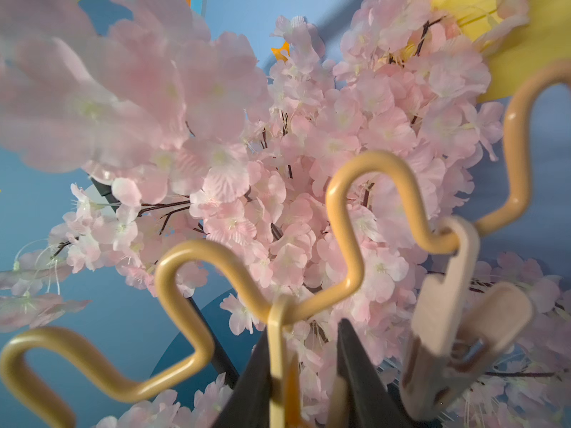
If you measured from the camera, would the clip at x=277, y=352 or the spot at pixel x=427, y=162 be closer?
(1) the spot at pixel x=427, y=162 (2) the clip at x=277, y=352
(2) the clip at x=277, y=352
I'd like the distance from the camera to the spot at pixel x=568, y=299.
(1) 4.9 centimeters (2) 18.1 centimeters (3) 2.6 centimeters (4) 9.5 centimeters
(2) 18.1 centimeters
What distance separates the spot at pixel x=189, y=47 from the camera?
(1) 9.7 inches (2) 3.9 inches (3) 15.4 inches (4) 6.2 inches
(2) 3.9 inches
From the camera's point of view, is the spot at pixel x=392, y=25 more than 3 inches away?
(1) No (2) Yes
(2) Yes
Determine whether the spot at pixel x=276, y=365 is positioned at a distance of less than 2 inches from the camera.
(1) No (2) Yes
(1) No
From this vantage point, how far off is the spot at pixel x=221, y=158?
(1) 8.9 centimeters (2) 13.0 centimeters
(2) 13.0 centimeters
